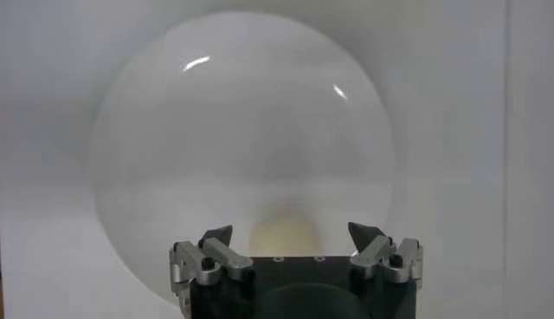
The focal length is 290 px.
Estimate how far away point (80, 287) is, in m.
0.29
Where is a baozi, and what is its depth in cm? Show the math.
Position in the image: (283, 235)
Edge pixels: (251, 230), (318, 230)
Size in the image = 318 - 251 = 67 px
True size: about 7.6 cm
Distance from the camera = focal length * true size / size in the image = 290 * 7.6 / 67 = 32.9 cm
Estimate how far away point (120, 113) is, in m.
0.28
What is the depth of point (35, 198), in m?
0.28
